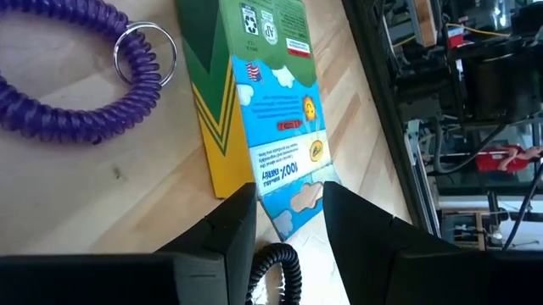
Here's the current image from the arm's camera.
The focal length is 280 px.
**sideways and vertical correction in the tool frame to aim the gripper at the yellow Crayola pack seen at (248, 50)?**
Left: 0.7 in, up: 2.2 in

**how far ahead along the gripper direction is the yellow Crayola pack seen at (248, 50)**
0.4 in

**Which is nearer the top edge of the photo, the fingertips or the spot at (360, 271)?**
The fingertips

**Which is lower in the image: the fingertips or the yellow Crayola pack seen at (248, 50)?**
The fingertips

